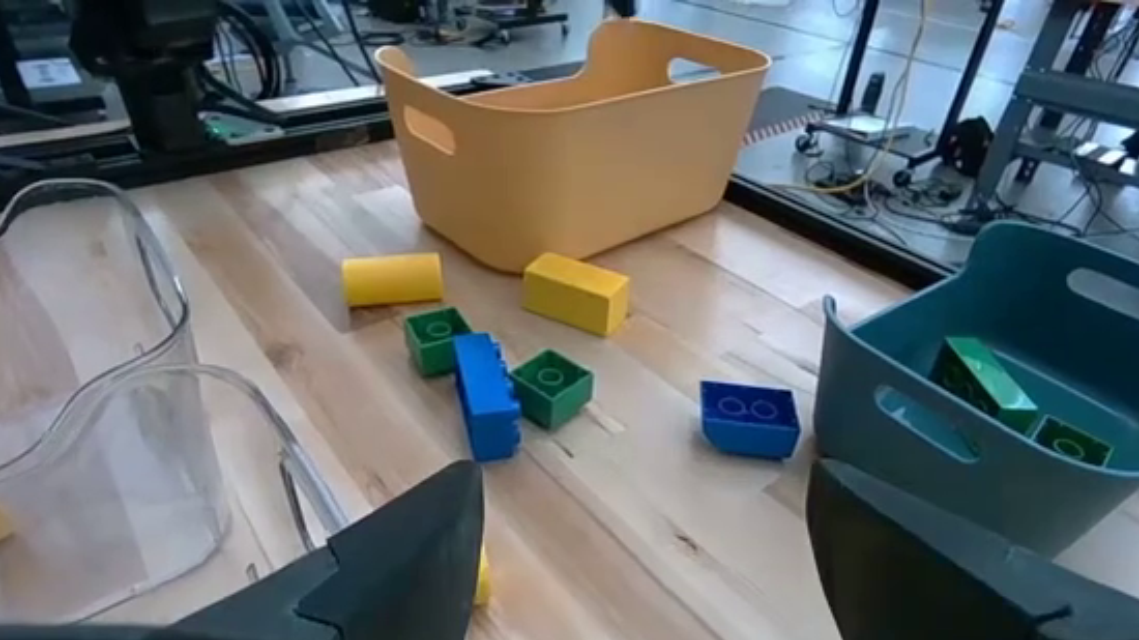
Q1. Suppose the small green block at [556, 384] slid a tiny bit right within the picture. Would its on-screen distance from the blue block at [748, 413] grow?
(a) yes
(b) no
A1. (b)

Q2. Would pushing the small green block at [556, 384] to the left, as seen from the camera, move it toward the blue block at [748, 413]?
(a) yes
(b) no
A2. (b)

Q3. To drop the yellow cylinder at [380, 278] out of the shot soonest, which way should the camera pan, right or left?
(a) left
(b) right
A3. (b)

Q4. Viewed in portrait after an anticlockwise quarter-turn, does the yellow cylinder at [380, 278] lie toward the bottom or top?
(a) top
(b) bottom
A4. (b)

